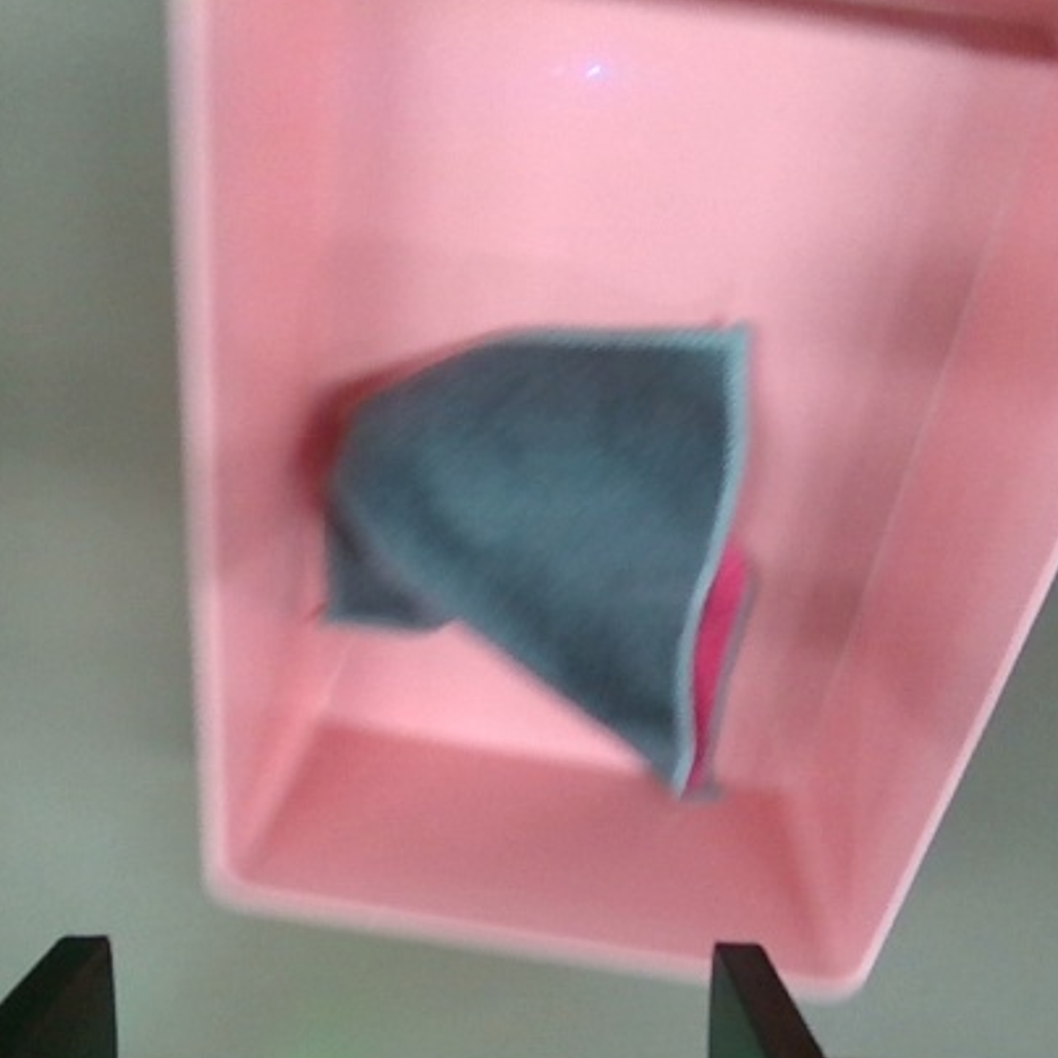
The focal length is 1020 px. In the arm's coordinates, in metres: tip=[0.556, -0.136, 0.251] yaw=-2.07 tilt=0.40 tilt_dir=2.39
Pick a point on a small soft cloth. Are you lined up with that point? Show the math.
Small soft cloth: pixel (532, 493)
Spot straight below the gripper: (517, 465)
Offset right in the picture ≈ 0.005 m
Offset up in the picture ≈ -0.011 m
Picture right, in the arm's axes = (cos(yaw), sin(yaw)) = (cos(-2.07), sin(-2.07)) = (-0.479, -0.878)
Picture up, in the arm's axes = (-sin(yaw), cos(yaw)) = (0.878, -0.479)
Move = offset right × picture right + offset up × picture up = 0.005 × (-0.479, -0.878) + (-0.011) × (0.878, -0.479) = (-0.012, 0.001) m
Target = tip + move = (0.556, -0.136) + (-0.012, 0.001) = (0.544, -0.135) m
Distance to move = √((-0.012)² + 0.001²) = 0.012 m
Lined up (within 0.02 m)? 0.012 < 0.02, so yes
